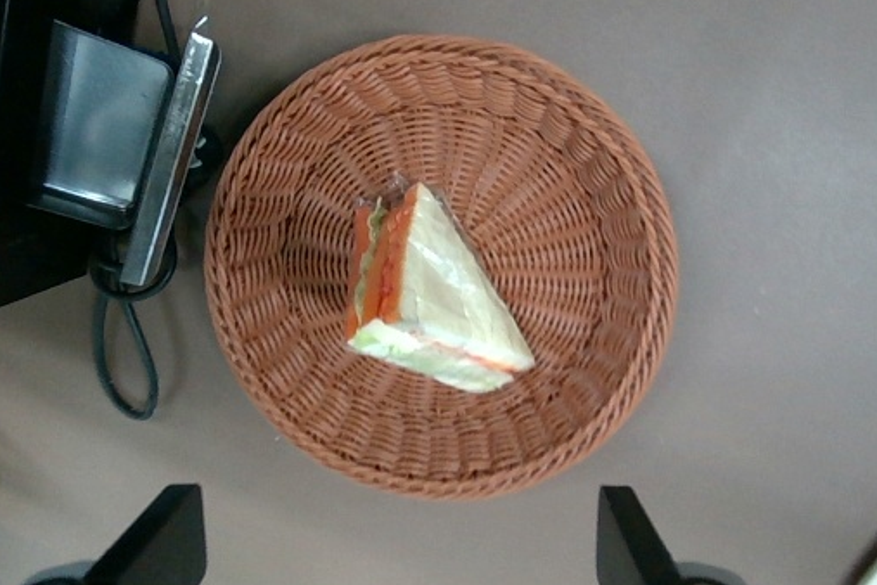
1. How far is the sandwich from my fingertips in metres? Round it. Just the number.
0.19
2. How far does the basket at pixel x=552, y=189 sit from the gripper fingertips in metres? Round it. Just the number.
0.30
